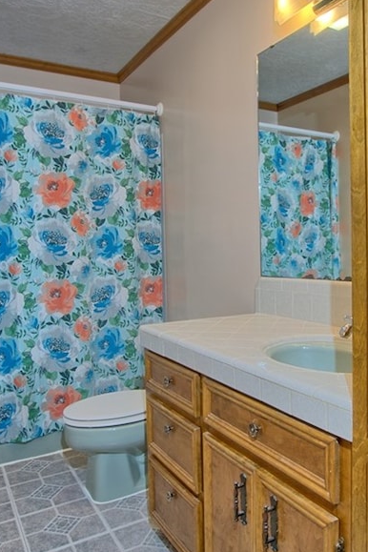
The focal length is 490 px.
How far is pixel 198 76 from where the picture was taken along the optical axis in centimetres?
248

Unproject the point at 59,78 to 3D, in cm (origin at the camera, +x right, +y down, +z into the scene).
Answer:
(-80, -125, 324)

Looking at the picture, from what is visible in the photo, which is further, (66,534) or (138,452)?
(138,452)

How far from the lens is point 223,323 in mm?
1875

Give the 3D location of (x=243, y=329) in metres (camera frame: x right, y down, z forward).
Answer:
(0.21, 0.19, 1.74)

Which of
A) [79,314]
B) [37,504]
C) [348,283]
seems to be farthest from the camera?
[79,314]

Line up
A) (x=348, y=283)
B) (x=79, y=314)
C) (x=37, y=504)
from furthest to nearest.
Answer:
(x=79, y=314)
(x=37, y=504)
(x=348, y=283)

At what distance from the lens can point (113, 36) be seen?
282 centimetres

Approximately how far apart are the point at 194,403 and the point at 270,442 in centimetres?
39

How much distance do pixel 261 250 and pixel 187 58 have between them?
1.14 m

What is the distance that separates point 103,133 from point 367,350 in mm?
2294

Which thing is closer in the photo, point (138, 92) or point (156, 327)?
point (156, 327)

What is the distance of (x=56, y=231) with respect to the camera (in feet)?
8.74

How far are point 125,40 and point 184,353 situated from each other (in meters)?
2.09

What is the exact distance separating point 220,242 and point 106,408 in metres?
0.95

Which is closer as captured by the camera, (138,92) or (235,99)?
(235,99)

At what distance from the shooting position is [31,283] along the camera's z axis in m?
2.61

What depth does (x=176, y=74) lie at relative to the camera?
2.69 m

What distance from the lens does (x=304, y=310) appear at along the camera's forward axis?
188cm

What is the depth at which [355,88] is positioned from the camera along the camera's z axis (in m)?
0.85

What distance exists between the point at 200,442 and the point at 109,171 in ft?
5.90

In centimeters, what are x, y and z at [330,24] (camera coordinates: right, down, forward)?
(49, -84, 172)

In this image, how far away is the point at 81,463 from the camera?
259 cm
